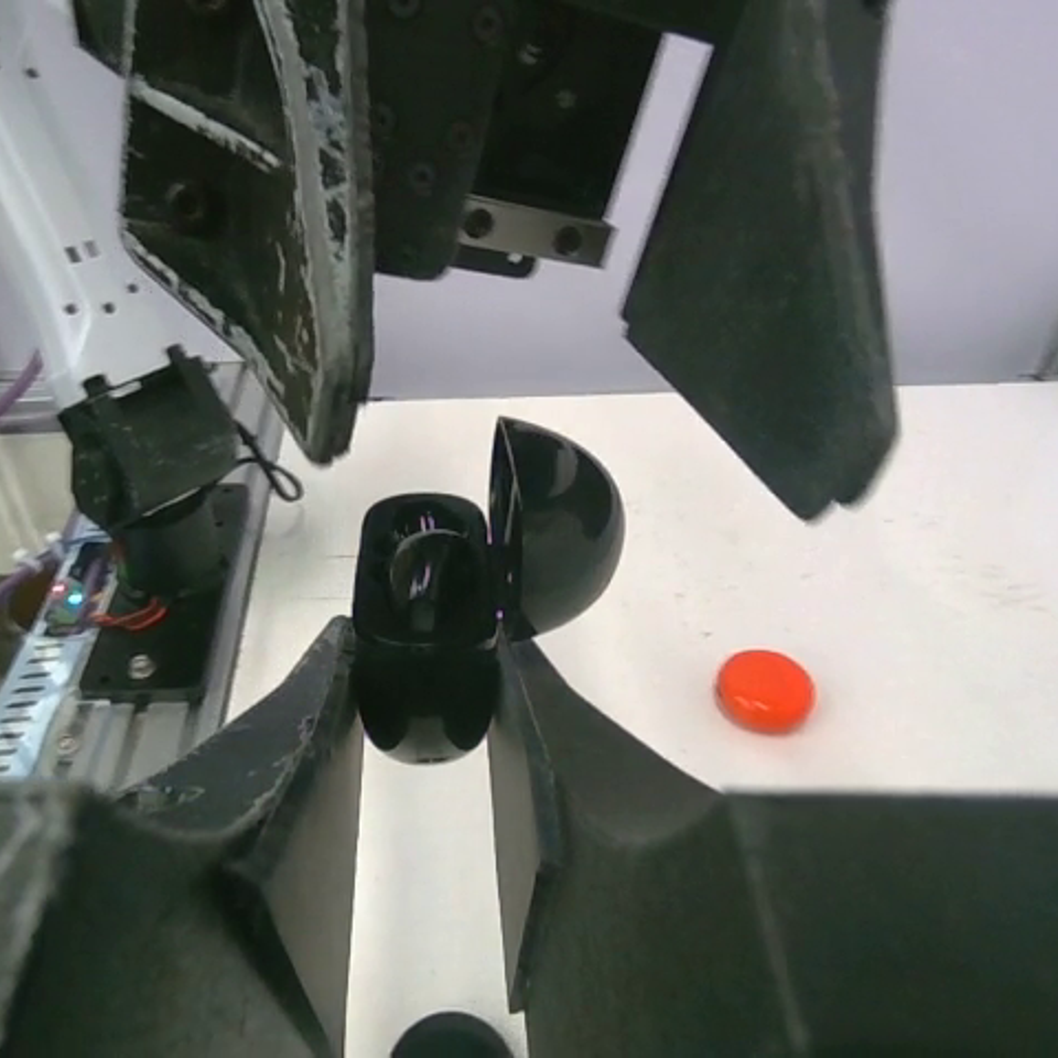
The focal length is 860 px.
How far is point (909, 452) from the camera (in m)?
0.652
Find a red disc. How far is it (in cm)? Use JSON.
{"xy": [765, 688], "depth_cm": 44.2}
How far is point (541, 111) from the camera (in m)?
0.168
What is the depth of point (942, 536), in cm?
57.0
